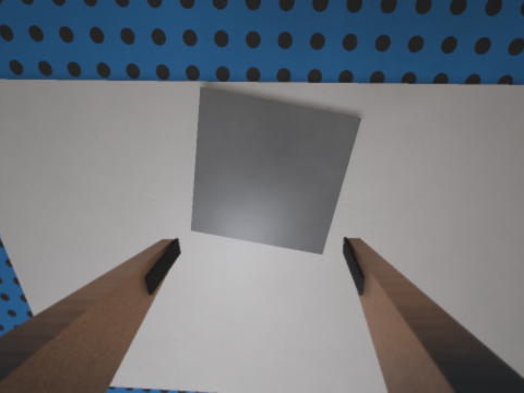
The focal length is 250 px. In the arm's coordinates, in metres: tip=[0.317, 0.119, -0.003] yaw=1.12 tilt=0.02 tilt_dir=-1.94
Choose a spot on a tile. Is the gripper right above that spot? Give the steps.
Tile: pixel (269, 169)
Where the gripper would land: (274, 178)
Gap right in the image ≈ -0.004 m
Gap up in the image ≈ 0.007 m
Image right, in the arm's axes = (cos(yaw), sin(yaw)) = (cos(1.12), sin(1.12)) = (0.436, 0.900)
Image up, in the arm's axes = (-sin(yaw), cos(yaw)) = (-0.900, 0.436)
Move = gap right × image right + gap up × image up = -0.004 × (0.436, 0.900) + 0.007 × (-0.900, 0.436) = (-0.008, -0.001) m
Goal = tip + move = (0.317, 0.119) + (-0.008, -0.001) = (0.309, 0.118) m
Distance to move = √((-0.008)² + (-0.001)²) = 0.008 m
Lined up (within 0.02 m)? 0.008 < 0.02, so yes
